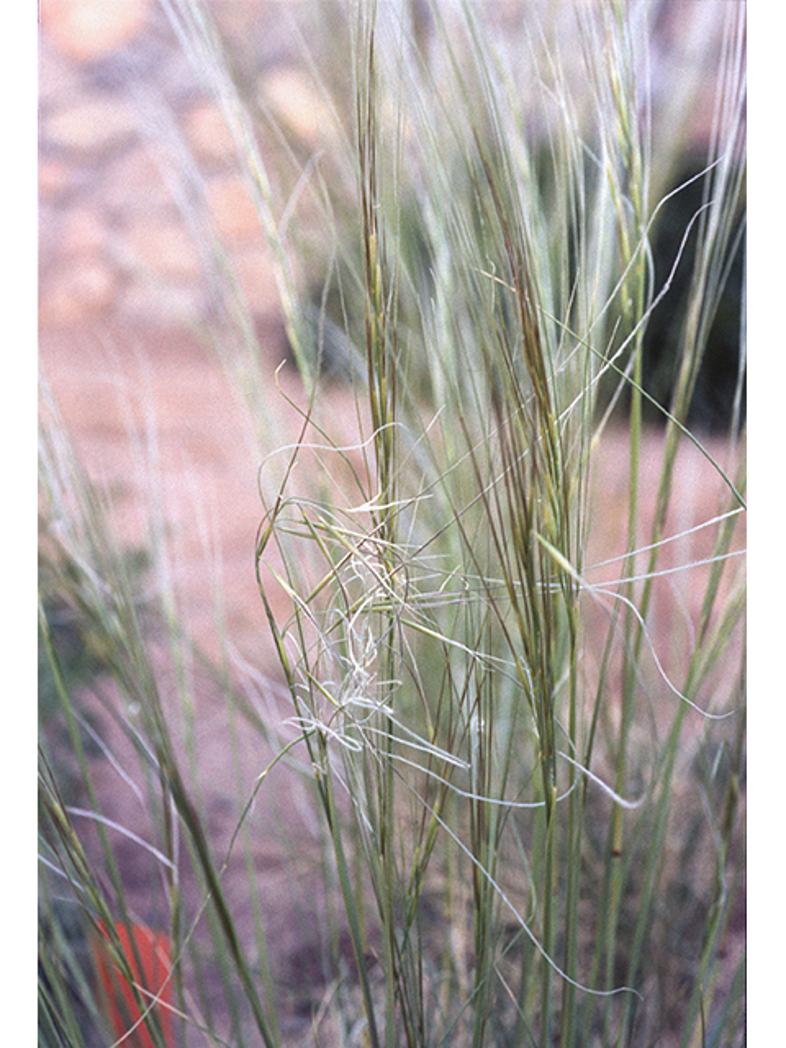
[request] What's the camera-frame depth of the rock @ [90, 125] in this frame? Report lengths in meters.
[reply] 2.32
